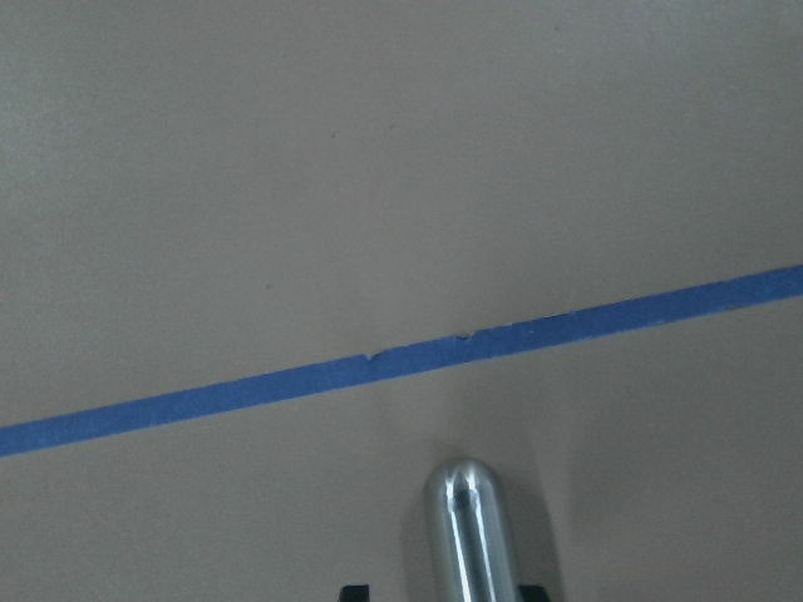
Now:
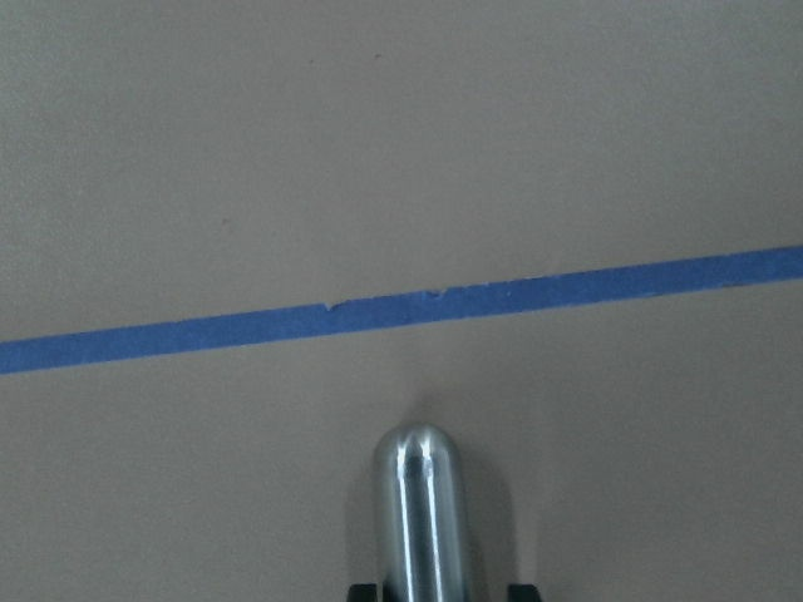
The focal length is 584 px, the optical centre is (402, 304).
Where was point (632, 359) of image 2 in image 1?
[649, 382]
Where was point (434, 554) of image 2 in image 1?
[486, 576]
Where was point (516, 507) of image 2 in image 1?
[555, 526]
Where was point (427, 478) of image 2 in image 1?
[475, 509]
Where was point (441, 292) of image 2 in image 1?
[469, 336]
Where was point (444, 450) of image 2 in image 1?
[488, 482]
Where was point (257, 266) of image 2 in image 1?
[301, 325]
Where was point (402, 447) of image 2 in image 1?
[449, 482]
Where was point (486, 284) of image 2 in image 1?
[509, 324]
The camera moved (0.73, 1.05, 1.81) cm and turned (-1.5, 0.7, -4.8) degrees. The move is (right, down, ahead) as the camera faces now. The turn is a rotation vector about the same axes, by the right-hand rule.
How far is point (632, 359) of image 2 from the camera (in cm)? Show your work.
In image 1: (649, 382)
Lens distortion: small
With the camera's turn undone = (649, 382) rotated by (1.5, -0.7, 4.8) degrees = (633, 386)
Parallax in y = 386 - 359 = 27 px
Pixels from centre = 386 - 304 = 82 px
Depth = (focal length * move down - pixels from centre * move ahead) / parallax = (584 * 1.05 - 82 * 1.81) / 27 = (613.2 - 148.42) / 27 = 464.78 / 27 = 17.2 cm
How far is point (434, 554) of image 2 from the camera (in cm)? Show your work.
In image 1: (486, 576)
Lens distortion: small
With the camera's turn undone = (486, 576) rotated by (1.5, -0.7, 4.8) degrees = (456, 563)
Parallax in x = 456 - 434 = 22 px
Pixels from centre = 456 - 402 = 54 px
Depth = (focal length * move right - pixels from centre * move ahead) / parallax = (584 * 0.73 - 54 * 1.81) / 22 = (426.32 - 97.74) / 22 = 328.58 / 22 = 14.9 cm
